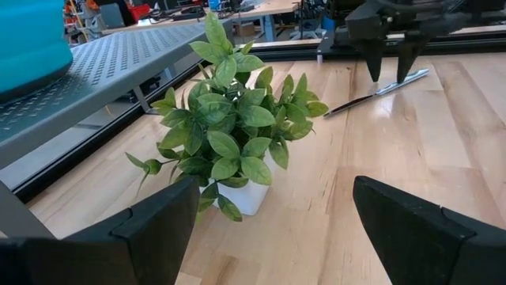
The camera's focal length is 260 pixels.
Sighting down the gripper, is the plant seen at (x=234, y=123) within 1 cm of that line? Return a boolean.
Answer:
False
